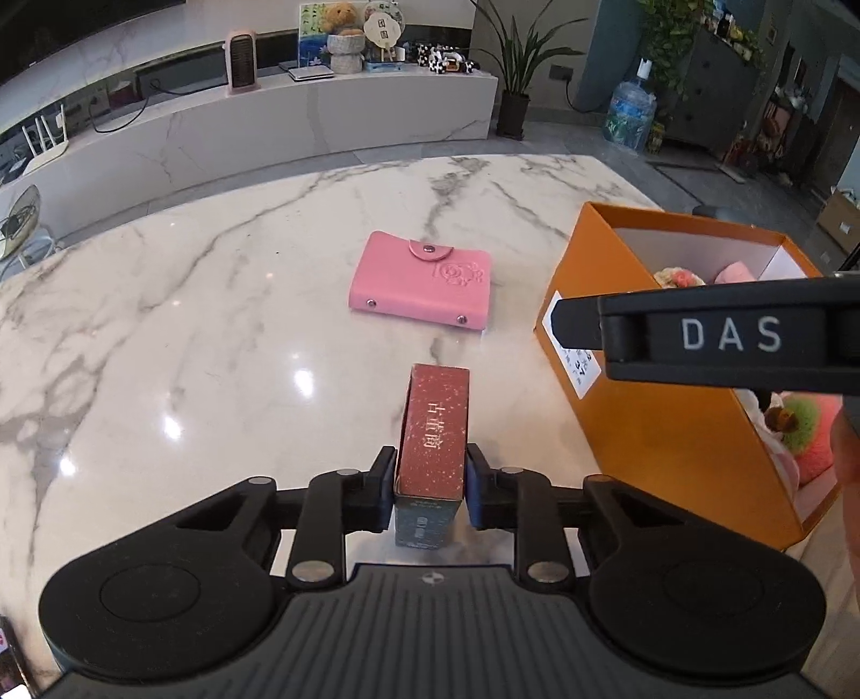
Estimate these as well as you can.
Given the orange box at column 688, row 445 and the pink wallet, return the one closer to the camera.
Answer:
Looking at the orange box at column 688, row 445 and the pink wallet, what sits nearer the lens is the orange box.
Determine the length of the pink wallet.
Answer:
Lengthwise, the pink wallet comes in at around 103 mm.
